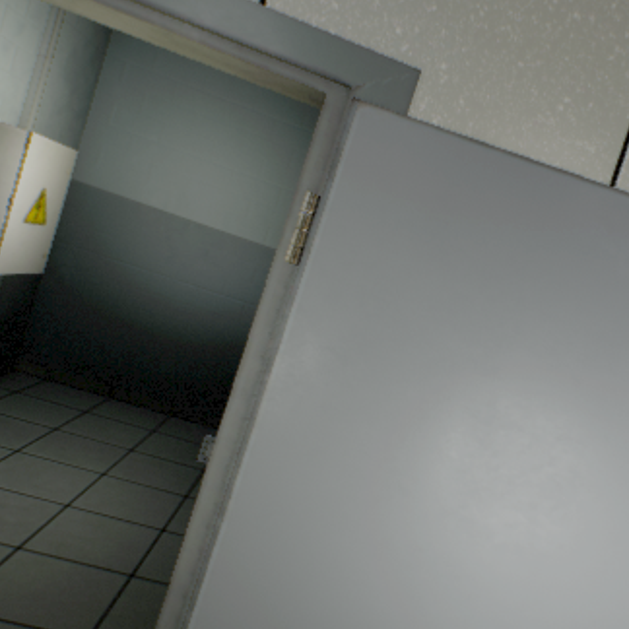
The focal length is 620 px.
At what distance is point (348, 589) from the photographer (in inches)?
60.0

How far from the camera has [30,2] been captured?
4.21 m

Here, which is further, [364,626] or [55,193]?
[55,193]

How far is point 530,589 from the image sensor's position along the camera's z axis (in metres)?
1.42

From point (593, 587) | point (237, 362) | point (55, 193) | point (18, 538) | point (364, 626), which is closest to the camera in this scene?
point (593, 587)

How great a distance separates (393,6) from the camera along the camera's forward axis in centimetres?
157

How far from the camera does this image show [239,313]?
5.43m

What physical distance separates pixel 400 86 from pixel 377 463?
0.93 metres

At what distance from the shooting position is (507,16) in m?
1.55

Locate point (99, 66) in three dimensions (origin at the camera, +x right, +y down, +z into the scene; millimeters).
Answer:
(-1566, -1880, 5301)

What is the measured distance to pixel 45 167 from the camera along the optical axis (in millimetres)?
4480

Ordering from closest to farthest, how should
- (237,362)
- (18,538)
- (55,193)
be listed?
(18,538), (55,193), (237,362)

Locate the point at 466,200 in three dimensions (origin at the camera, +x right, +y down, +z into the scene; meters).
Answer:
(0.37, -0.27, 1.44)

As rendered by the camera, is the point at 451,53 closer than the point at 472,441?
No

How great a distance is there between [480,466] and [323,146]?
883 millimetres

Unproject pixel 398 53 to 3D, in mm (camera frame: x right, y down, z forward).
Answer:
(224, -648, 1578)

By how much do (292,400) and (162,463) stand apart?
317 cm

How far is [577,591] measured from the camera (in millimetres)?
1397

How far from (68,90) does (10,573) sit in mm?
3450

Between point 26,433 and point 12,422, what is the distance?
0.19 metres

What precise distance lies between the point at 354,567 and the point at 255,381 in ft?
1.75

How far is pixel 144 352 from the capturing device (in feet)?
18.1

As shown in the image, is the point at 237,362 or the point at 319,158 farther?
the point at 237,362
